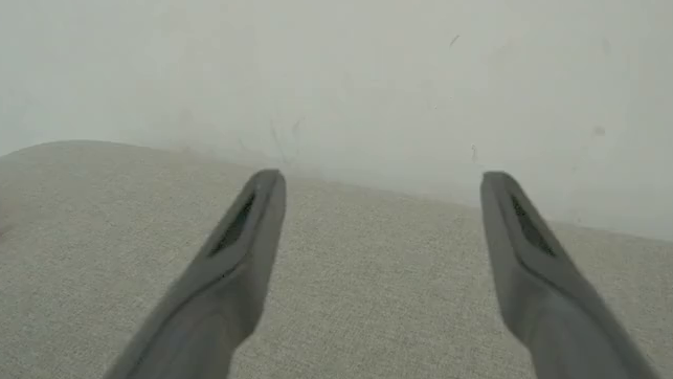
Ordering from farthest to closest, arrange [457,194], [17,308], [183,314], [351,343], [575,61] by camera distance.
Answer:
1. [457,194]
2. [575,61]
3. [17,308]
4. [351,343]
5. [183,314]

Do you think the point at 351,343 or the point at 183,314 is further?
the point at 351,343

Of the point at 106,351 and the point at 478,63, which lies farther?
the point at 478,63

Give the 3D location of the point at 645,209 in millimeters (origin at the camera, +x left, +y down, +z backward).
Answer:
(-315, 21, -500)

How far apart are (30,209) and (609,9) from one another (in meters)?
0.536

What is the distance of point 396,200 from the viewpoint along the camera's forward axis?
1.508 feet

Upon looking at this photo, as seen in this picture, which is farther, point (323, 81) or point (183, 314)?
point (323, 81)

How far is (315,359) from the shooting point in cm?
28.6

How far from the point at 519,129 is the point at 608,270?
0.214m

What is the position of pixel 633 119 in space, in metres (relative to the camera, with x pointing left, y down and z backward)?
(-0.285, -0.067, -0.467)

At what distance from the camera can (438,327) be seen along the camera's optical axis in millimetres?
302

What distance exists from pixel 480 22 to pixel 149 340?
1.598ft

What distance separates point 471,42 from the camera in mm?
508

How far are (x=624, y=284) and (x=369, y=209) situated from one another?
0.202 meters

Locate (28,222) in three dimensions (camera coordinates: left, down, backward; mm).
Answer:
(248, 26, -446)

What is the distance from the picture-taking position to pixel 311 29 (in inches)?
23.11

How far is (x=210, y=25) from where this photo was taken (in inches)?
25.51

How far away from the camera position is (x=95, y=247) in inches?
15.94

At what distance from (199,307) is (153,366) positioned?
0.044 ft

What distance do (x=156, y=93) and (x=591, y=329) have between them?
0.750 m

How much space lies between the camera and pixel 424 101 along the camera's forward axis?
564 mm

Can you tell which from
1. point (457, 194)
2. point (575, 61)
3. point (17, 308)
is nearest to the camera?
point (17, 308)

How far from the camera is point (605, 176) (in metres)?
0.505
